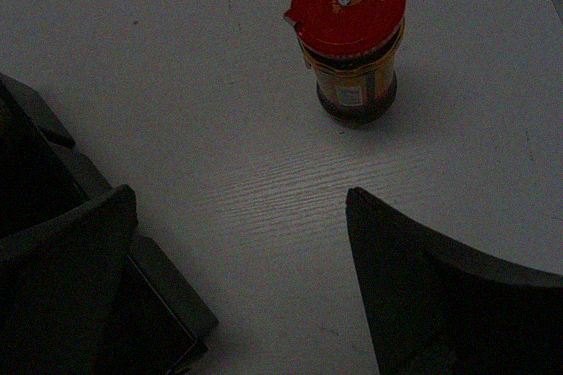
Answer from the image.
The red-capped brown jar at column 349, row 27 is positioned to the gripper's right.
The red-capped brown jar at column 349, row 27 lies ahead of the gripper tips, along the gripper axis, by 112 millimeters.
